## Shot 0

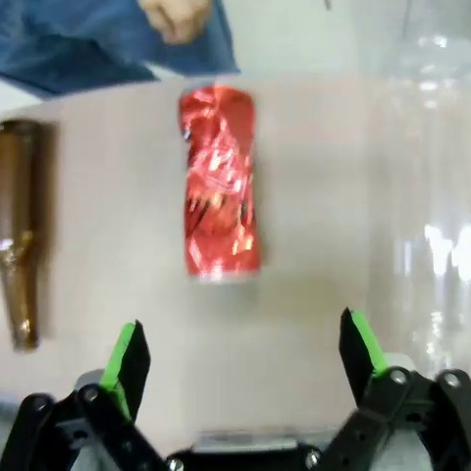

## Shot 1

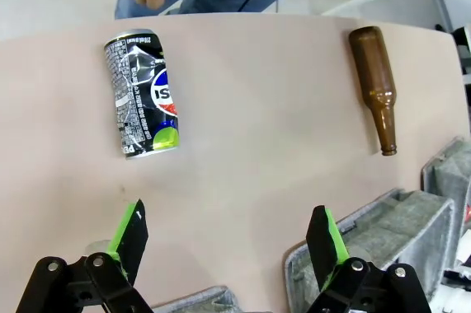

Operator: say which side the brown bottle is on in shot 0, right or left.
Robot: left
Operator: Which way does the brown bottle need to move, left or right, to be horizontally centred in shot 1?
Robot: left
